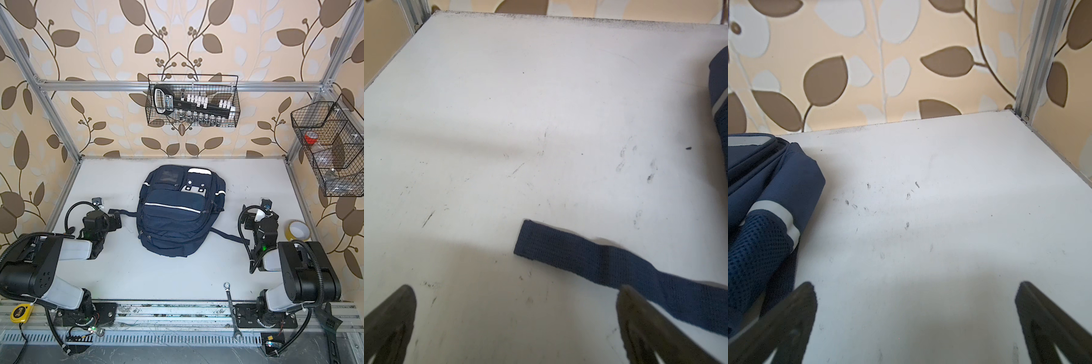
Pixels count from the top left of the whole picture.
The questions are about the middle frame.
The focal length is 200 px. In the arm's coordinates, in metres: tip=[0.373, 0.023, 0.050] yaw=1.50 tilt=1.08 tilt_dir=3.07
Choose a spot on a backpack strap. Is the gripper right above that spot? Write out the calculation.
Backpack strap: pixel (619, 267)
Going straight down, the gripper lands at: (517, 306)
Gap right in the picture ≈ 0.066 m
Gap up in the picture ≈ 0.019 m
Picture right, in the arm's axes = (cos(yaw), sin(yaw)) = (cos(1.50), sin(1.50)) = (0.071, 0.997)
Picture up, in the arm's axes = (-sin(yaw), cos(yaw)) = (-0.997, 0.071)
Move = gap right · picture right + gap up · picture up = 0.066 · (0.071, 0.997) + 0.019 · (-0.997, 0.071) = (-0.014, 0.067) m
New position = tip + move = (0.373, 0.023) + (-0.014, 0.067) = (0.359, 0.090) m
Distance to move = √((-0.014)² + 0.067²) = 0.068 m
Lined up (within 0.02 m)? 0.068 ≥ 0.02, so no
